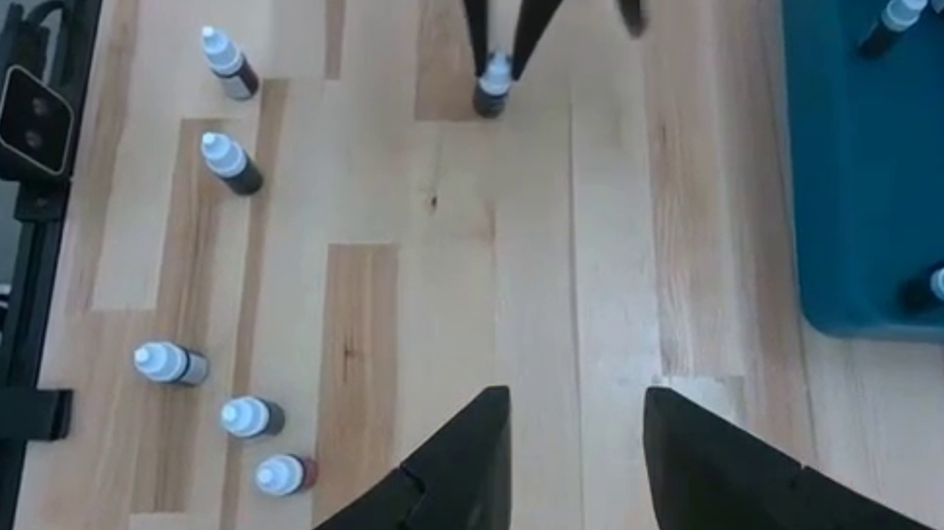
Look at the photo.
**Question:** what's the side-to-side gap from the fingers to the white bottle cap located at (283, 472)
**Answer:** left: 114 mm

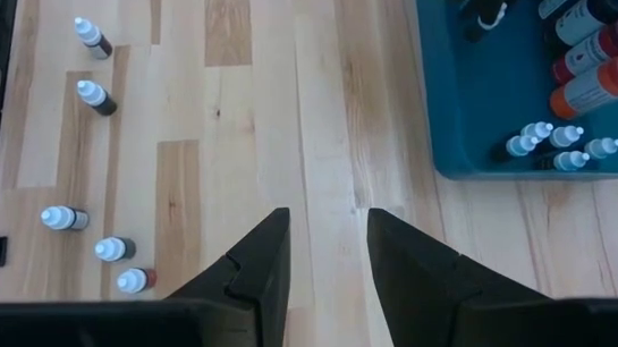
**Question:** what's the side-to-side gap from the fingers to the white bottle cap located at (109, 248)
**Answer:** left: 150 mm

